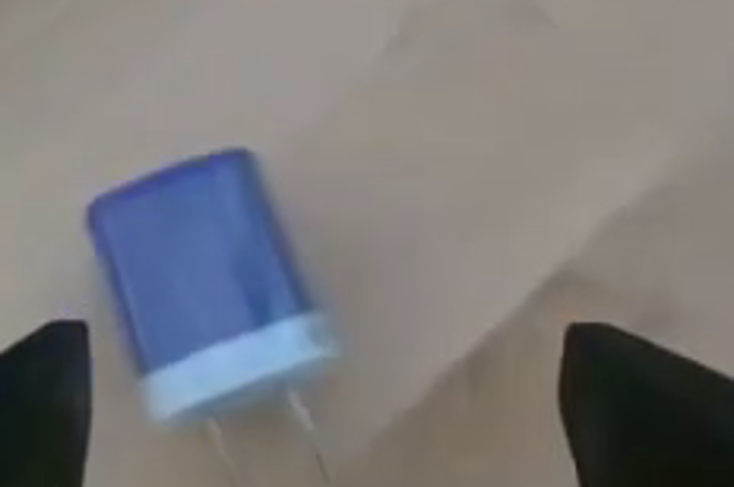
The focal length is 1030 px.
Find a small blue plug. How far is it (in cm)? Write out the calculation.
Pixel: (213, 289)
Edge pixels: (166, 169), (248, 395)
Apparent span = sqrt((248 - 166)^2 + (395 - 169)^2) = 240 px
Actual span: about 3.4 cm
Depth = focal length * actual span / apparent span = 1030 * 3.4 / 240 = 14.6 cm
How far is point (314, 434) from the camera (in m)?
0.16
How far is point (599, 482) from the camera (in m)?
0.10
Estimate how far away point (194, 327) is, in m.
0.14
